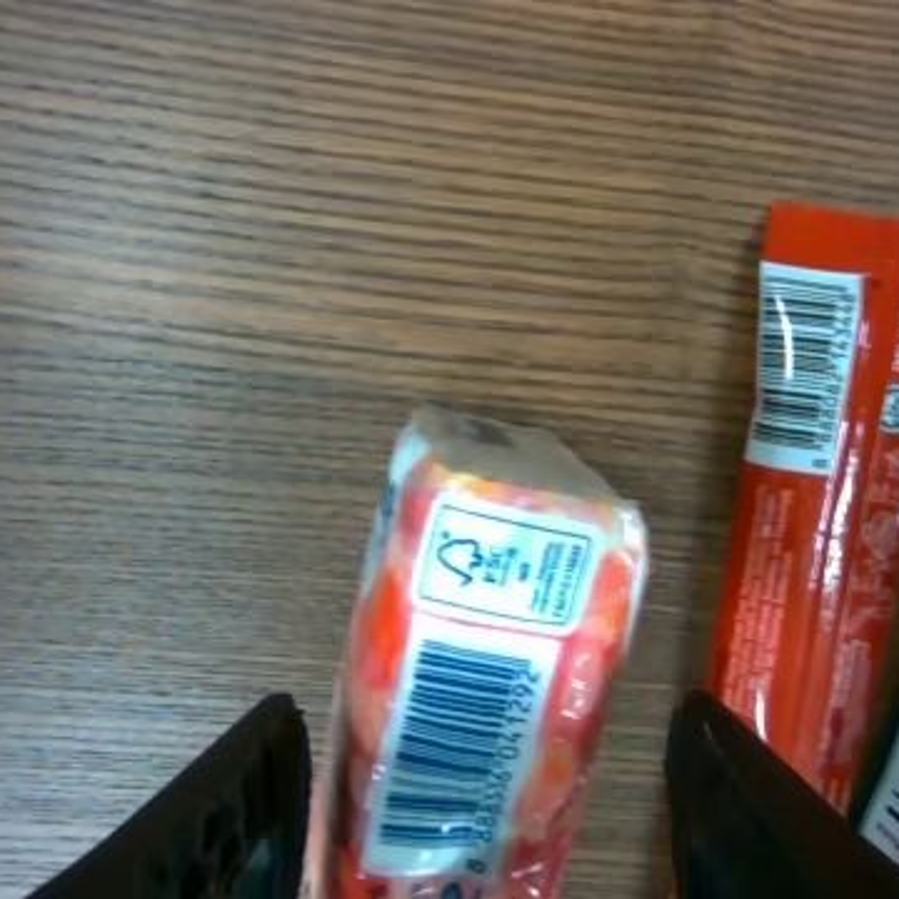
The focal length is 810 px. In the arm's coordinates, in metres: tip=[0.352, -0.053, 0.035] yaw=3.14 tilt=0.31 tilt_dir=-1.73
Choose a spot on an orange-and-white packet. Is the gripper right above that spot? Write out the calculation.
Orange-and-white packet: at (493, 600)
Spot straight below the gripper: (485, 738)
Gap right in the image ≈ 0.000 m
Gap up in the image ≈ 0.019 m
Image right, in the arm's axes = (cos(yaw), sin(yaw)) = (cos(3.14), sin(3.14)) = (-1.000, 0.002)
Image up, in the arm's axes = (-sin(yaw), cos(yaw)) = (-0.002, -1.000)
Move = gap right * image right + gap up * image up = 0.000 * (-1.000, 0.002) + 0.019 * (-0.002, -1.000) = (0.000, -0.019) m
Target = tip + move = (0.352, -0.053) + (0.000, -0.019) = (0.352, -0.072) m
Length of the move = sqrt(0.000^2 + (-0.019)^2) = 0.019 m
Lined up (within 0.02 m)? 0.019 < 0.02, so yes
